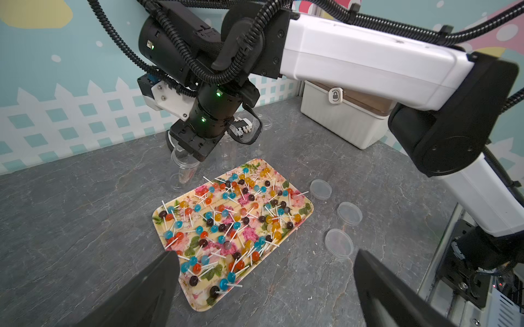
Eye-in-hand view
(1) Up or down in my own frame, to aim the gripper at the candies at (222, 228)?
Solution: Down.
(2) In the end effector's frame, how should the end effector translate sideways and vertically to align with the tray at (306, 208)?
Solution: Right by 0.098 metres, down by 0.202 metres.
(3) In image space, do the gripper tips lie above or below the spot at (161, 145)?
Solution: Below.
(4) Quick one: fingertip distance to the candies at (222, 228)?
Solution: 0.294 metres.
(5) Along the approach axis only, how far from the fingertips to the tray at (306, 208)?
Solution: 0.270 metres.
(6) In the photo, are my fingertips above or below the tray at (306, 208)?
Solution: Below.
